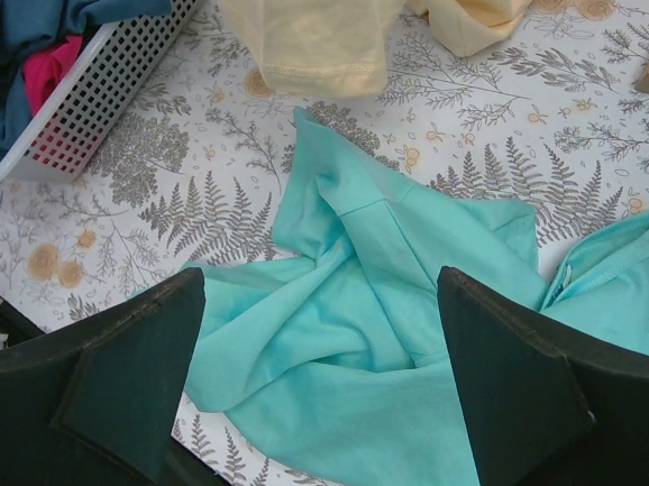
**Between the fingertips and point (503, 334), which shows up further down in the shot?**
point (503, 334)

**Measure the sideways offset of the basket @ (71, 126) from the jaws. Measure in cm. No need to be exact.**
25 cm left

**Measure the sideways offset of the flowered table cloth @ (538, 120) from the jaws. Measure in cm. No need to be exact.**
19 cm right

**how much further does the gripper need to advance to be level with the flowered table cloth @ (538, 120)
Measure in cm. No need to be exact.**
23 cm

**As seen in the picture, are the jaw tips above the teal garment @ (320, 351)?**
yes

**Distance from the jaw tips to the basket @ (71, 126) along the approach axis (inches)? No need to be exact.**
10 in

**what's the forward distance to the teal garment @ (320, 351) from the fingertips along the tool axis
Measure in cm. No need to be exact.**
6 cm

